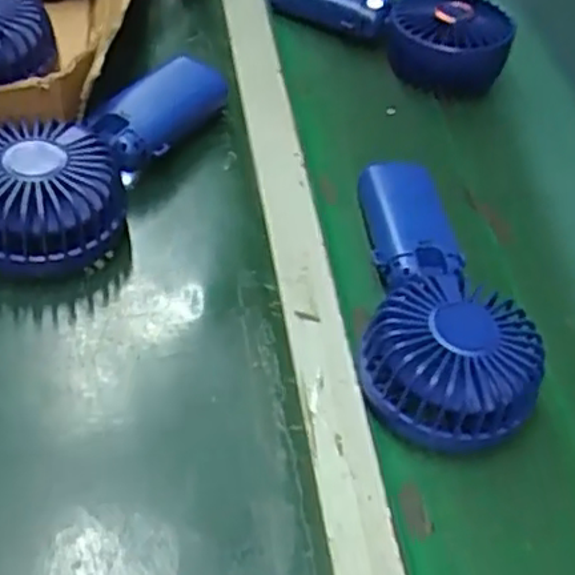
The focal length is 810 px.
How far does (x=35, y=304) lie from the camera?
42.0 cm

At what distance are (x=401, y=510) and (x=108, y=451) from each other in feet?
0.446

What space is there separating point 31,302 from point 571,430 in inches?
11.17

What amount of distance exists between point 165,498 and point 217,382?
6.2 centimetres

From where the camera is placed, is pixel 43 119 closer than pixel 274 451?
No

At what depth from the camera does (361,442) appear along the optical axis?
0.384 m

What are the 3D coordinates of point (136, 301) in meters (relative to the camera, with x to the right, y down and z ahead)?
(-0.078, 0.007, 0.420)

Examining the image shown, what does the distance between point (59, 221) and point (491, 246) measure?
246 millimetres

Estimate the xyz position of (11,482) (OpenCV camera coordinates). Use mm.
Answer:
(-120, 84, 351)

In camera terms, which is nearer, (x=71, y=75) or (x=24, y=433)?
(x=24, y=433)

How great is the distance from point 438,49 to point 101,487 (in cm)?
37.1

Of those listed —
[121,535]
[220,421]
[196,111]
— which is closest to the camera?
[121,535]

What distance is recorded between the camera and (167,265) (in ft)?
1.464

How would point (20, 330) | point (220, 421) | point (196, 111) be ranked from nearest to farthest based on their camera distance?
point (220, 421) → point (20, 330) → point (196, 111)

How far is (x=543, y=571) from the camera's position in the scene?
36.4 cm

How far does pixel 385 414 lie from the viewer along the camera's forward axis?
1.287 feet

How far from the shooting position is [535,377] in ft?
1.271

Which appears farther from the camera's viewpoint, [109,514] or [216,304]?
[216,304]

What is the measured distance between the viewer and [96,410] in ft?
1.236

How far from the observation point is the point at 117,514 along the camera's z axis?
0.348 m

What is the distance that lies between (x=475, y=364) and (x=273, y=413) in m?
0.097

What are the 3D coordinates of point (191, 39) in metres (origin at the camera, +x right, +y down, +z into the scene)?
(-0.065, -0.168, 0.548)

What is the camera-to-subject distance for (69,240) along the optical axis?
0.404 metres
